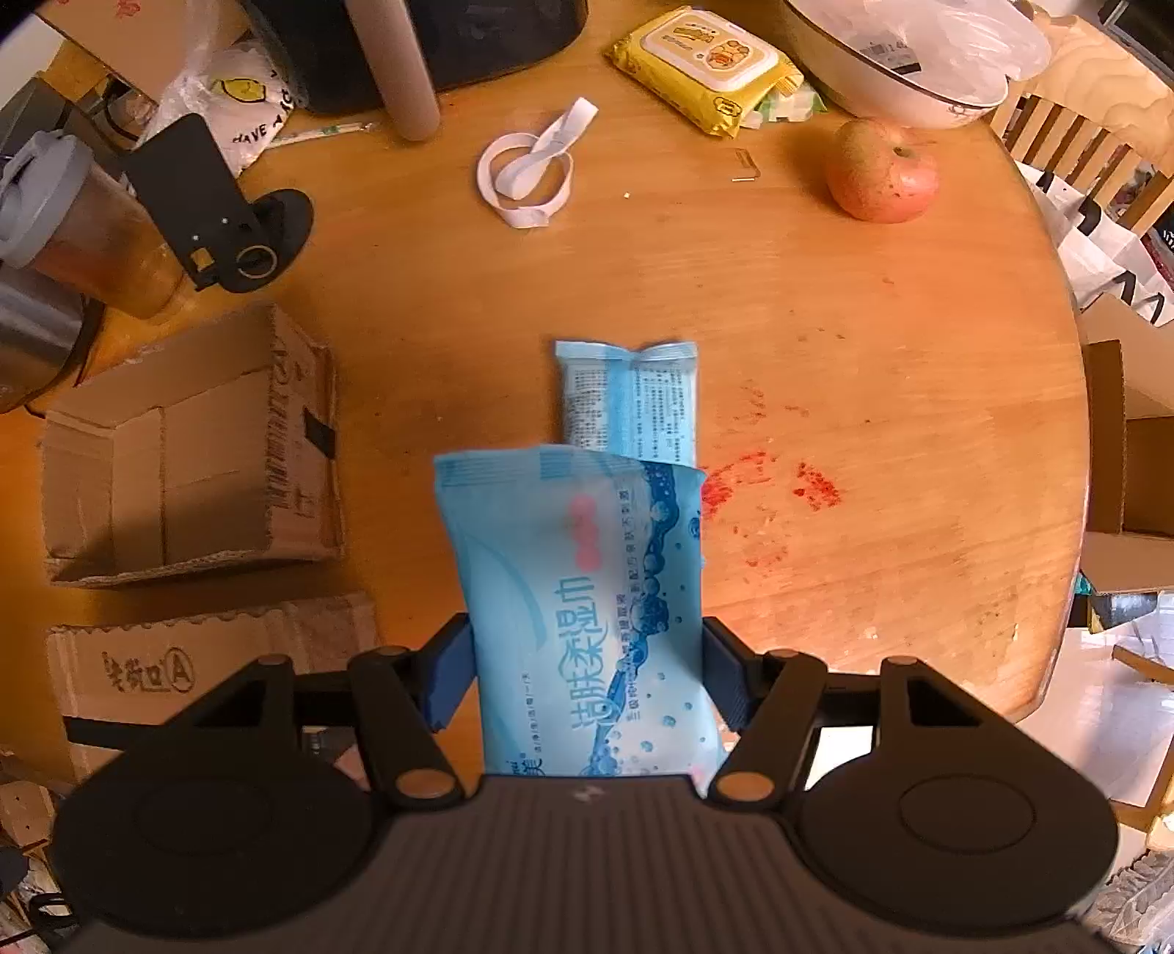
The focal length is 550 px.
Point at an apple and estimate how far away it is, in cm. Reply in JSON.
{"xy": [880, 172], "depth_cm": 24.1}
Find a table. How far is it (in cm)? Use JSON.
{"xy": [880, 368], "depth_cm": 29.0}
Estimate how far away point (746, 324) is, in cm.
29.6
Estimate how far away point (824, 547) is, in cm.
28.0
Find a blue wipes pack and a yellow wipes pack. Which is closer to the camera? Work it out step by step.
Blue wipes pack: at (587, 587), depth ≈ 13.2 cm
Yellow wipes pack: at (708, 67), depth ≈ 27.5 cm
Compare the depths: 13.2 < 27.5
Answer: blue wipes pack
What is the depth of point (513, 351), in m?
0.300
